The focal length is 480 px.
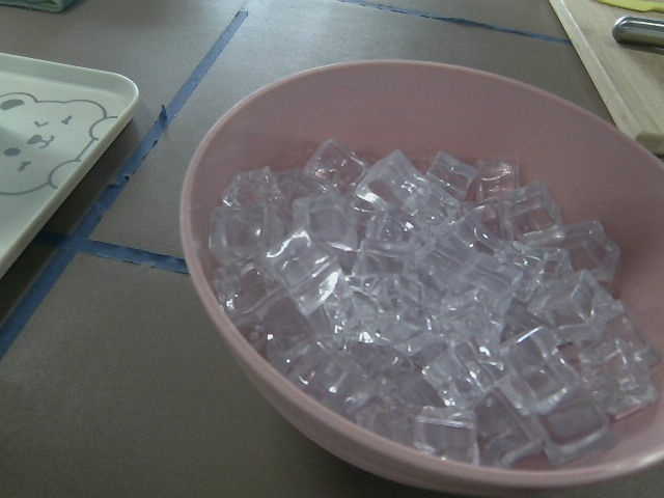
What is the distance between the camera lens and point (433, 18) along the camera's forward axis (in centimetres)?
51.9

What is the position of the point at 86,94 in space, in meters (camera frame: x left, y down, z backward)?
(0.180, -0.115, -0.352)

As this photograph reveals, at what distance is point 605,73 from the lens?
1.448 ft

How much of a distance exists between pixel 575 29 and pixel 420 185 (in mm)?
409

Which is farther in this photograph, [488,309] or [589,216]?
[589,216]

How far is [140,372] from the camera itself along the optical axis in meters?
0.220

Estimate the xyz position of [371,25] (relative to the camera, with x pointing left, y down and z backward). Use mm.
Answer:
(-40, -230, -490)

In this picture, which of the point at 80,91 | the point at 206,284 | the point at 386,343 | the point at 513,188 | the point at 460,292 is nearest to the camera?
the point at 206,284

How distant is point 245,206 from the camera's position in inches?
7.63

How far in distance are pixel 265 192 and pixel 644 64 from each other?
0.446 meters

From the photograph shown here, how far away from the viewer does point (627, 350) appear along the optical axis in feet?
0.598

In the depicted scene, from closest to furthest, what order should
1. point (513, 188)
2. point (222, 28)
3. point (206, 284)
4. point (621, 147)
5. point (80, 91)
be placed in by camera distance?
point (206, 284)
point (621, 147)
point (513, 188)
point (80, 91)
point (222, 28)

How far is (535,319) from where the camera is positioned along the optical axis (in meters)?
0.196

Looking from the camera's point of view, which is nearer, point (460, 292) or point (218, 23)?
point (460, 292)

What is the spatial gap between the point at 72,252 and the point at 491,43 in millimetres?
437

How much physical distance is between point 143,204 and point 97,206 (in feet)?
0.086

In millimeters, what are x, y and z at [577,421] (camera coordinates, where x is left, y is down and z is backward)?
(-82, 57, -162)

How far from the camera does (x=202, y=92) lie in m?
0.375

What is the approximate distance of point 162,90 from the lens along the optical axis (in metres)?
0.371

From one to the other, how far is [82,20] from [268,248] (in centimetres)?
37.8

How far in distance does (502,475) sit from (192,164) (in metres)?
0.139

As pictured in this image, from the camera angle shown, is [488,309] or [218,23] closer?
[488,309]

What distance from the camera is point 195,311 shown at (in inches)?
9.62
